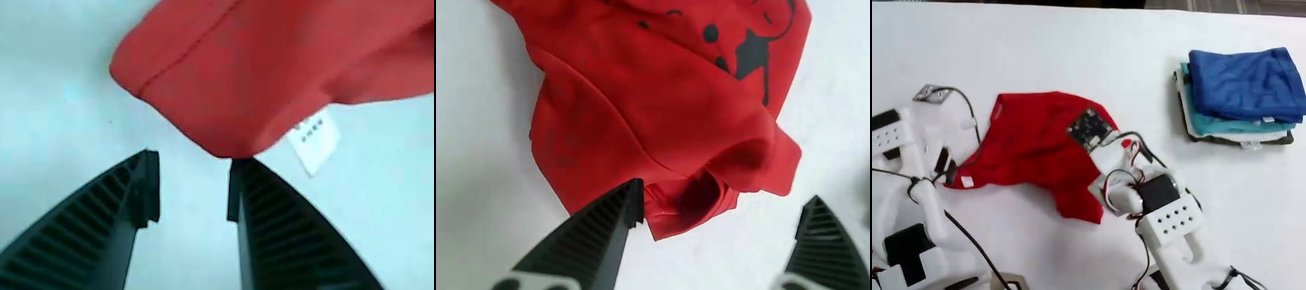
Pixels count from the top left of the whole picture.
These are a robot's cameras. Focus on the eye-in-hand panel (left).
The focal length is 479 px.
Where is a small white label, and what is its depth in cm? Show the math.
Pixel: (316, 142)
Edge pixels: (297, 154), (338, 131)
Span in pixels = sqrt((338 - 297)^2 + (154 - 131)^2) = 47 px
True span ≈ 1.7 cm
Distance from the camera = focal length * true span / span in pixels = 479 * 1.7 / 47 = 17.3 cm
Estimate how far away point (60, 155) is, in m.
0.17
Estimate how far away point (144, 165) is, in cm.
12.7
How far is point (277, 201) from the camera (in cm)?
11.0
